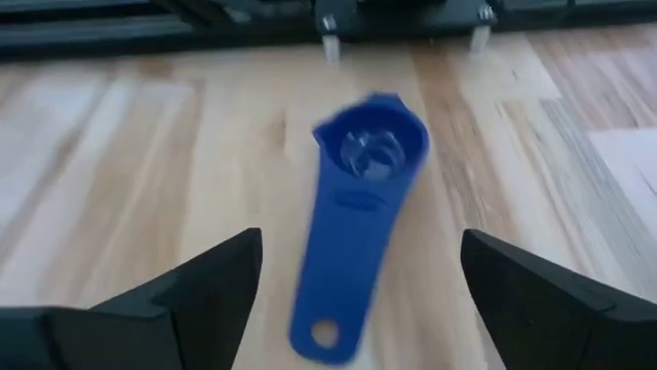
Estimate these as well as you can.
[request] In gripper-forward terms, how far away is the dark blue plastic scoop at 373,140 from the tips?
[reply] 2.7 in.
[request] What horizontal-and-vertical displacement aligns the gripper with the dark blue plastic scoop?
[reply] 0.3 in to the right, then 0.8 in up.
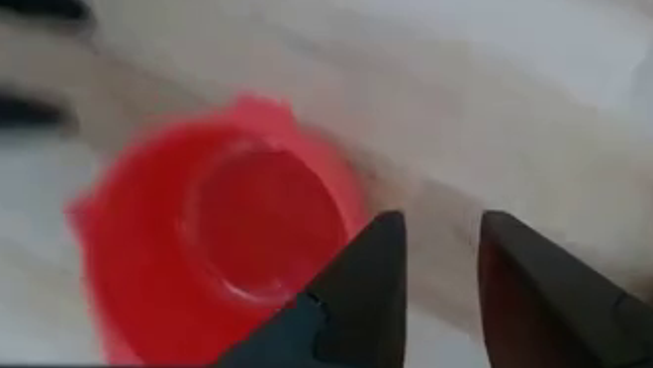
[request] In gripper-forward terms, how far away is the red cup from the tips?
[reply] 3.5 in.
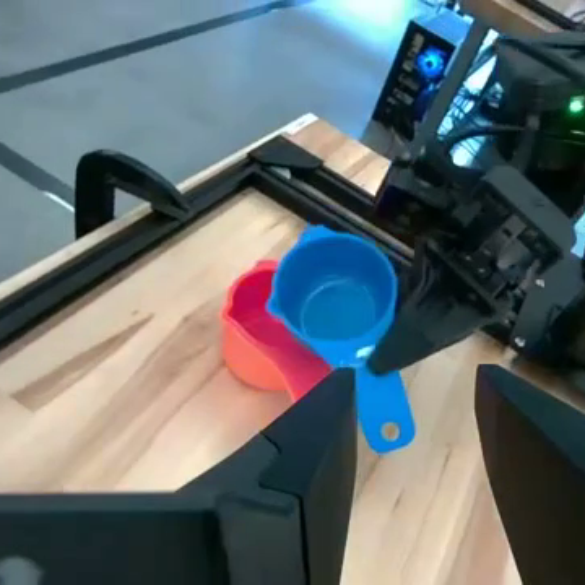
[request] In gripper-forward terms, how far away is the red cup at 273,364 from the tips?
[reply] 8.7 in.
